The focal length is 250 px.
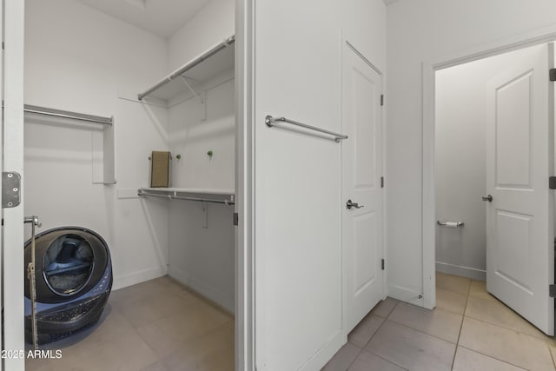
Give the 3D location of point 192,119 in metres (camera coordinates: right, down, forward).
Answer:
(-0.91, -0.70, 2.62)

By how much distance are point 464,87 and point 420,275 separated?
2202mm

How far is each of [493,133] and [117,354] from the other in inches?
138

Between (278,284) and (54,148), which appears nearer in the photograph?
(278,284)

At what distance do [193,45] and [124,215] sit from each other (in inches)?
76.4

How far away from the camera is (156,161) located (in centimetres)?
272

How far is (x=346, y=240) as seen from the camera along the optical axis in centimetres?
171

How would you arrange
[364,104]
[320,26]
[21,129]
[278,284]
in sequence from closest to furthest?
[21,129] < [278,284] < [320,26] < [364,104]

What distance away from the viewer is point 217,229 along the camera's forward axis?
2.32 meters

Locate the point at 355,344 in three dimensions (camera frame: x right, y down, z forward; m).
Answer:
(0.52, 1.07, 1.67)

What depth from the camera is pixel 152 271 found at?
111 inches

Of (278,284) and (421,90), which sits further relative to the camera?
(421,90)

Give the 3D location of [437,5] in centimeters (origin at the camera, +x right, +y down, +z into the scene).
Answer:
(136, -153, 211)

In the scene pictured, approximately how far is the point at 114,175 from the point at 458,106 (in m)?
3.80

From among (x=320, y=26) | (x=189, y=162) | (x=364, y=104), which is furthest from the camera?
(x=189, y=162)

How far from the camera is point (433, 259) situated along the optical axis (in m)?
2.14

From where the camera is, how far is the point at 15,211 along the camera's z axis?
645 millimetres

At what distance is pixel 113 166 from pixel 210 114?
108cm

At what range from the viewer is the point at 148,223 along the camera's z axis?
281cm

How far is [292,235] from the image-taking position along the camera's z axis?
50.6 inches

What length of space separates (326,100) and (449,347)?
1788mm

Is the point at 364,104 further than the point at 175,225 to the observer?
No

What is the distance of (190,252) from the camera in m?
2.62
